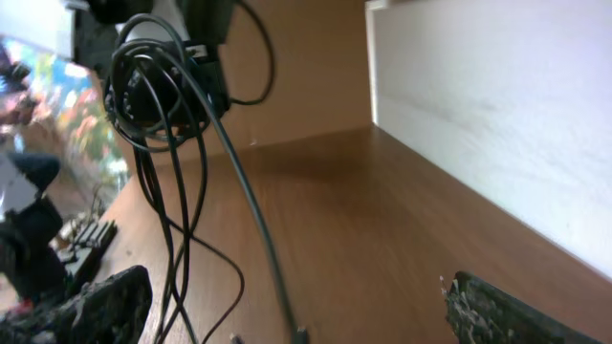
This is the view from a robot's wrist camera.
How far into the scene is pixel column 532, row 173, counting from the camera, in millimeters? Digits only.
484
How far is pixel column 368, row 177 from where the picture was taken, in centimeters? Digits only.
72.9
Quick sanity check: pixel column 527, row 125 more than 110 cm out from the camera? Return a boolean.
false
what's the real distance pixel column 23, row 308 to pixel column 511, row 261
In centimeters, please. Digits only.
70.3
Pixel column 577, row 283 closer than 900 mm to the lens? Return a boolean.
true
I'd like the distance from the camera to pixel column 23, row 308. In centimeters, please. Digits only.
44.2
